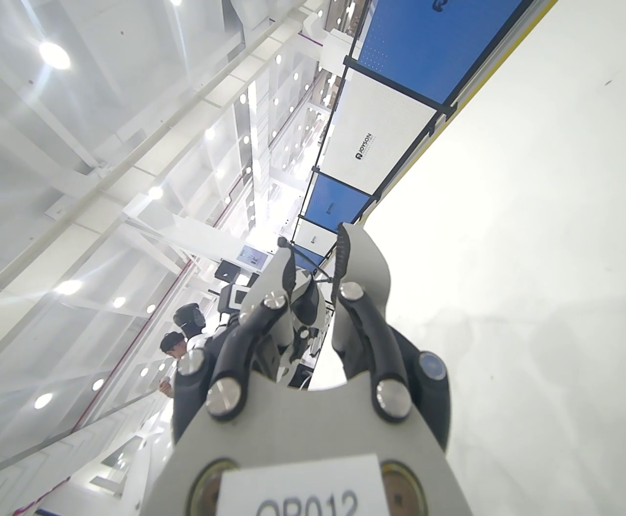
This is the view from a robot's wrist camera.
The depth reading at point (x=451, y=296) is 0.2 metres.
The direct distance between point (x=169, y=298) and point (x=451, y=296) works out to 5.7 metres.
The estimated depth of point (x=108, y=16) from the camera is 2.6 metres.
